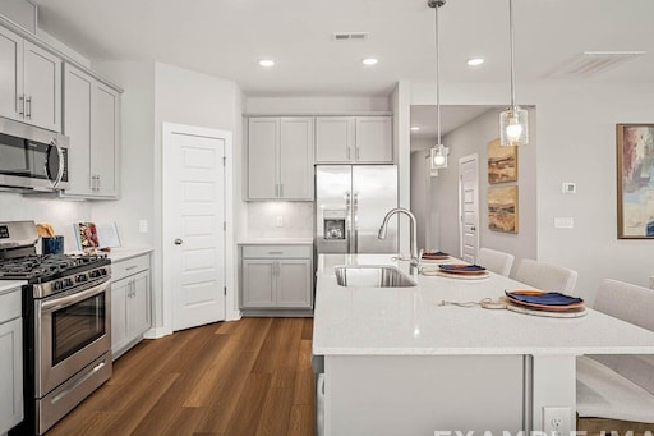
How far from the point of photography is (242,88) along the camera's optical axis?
189 inches

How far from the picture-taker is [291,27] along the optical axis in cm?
318

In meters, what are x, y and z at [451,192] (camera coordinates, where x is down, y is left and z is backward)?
(-0.47, -2.28, -7.52)

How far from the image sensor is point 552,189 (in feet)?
15.2

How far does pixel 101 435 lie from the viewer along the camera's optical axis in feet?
7.38

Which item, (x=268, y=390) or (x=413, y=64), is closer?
(x=268, y=390)

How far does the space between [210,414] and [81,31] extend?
309 cm

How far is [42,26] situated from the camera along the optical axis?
3173 millimetres

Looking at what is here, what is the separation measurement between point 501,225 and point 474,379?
459 cm

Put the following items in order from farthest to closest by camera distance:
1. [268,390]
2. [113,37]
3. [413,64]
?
[413,64] → [113,37] → [268,390]

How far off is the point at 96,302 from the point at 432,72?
3.73 metres

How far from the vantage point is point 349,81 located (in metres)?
4.53

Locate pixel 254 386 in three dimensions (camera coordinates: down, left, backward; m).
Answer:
(1.18, 0.50, -2.87)

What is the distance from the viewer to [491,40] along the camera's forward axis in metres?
3.47

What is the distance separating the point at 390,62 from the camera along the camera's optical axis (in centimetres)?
394

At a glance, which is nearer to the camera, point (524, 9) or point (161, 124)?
point (524, 9)

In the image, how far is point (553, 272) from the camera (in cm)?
216

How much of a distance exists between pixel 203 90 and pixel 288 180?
1377 mm

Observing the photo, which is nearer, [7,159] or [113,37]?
[7,159]

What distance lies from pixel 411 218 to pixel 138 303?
2.58 m

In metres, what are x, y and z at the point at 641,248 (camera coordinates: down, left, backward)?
(0.34, -3.52, -4.62)

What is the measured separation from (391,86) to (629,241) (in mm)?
3183

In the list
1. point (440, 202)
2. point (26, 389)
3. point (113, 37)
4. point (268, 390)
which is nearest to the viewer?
point (26, 389)
